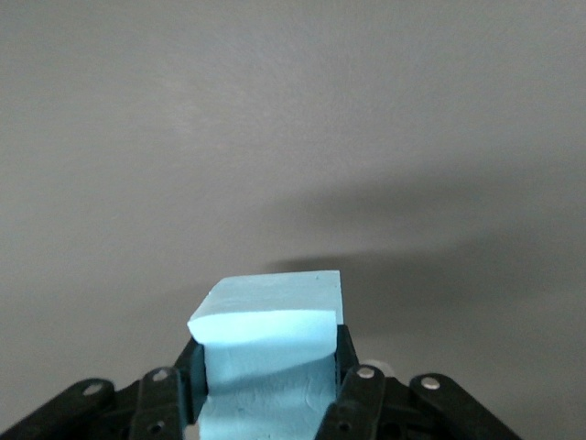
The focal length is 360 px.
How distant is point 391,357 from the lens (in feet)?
0.838

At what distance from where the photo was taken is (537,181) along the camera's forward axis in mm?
226

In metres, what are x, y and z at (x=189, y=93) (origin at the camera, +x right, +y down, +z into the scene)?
(-0.070, -0.086, 0.231)

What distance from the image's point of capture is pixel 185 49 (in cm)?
22.6

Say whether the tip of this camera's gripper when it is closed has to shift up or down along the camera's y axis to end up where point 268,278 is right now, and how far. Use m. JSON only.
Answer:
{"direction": "up", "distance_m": 0.036}

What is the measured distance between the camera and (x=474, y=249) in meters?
0.237

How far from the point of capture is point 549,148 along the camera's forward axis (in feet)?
0.728

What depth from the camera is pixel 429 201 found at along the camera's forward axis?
0.765ft

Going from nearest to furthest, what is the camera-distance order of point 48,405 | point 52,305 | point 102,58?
point 48,405, point 102,58, point 52,305

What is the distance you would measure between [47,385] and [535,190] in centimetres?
38.6

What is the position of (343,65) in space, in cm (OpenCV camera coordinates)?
(3.0, -9.9, 22.1)

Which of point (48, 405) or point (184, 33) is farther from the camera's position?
point (184, 33)

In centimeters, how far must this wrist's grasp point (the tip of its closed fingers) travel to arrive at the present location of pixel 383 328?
11.4

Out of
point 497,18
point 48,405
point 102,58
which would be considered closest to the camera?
point 48,405

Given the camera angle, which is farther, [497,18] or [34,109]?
[34,109]

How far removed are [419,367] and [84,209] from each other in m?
0.266

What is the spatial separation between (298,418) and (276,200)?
13.9 centimetres

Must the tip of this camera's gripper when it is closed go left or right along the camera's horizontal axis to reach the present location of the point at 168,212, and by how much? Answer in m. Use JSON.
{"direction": "left", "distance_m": 0.079}

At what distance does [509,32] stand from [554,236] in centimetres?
13.2

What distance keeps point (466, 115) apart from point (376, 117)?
0.183ft

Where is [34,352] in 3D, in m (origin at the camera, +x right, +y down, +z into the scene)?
(-0.204, 0.100, 0.275)

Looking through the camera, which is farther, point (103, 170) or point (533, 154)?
point (103, 170)

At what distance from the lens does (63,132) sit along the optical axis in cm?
24.2

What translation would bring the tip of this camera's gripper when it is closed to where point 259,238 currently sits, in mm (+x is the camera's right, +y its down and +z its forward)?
(-15, -52, 82)

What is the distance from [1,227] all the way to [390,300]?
0.939 feet

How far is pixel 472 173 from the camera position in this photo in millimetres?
228

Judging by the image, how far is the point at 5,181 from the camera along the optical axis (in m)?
0.251
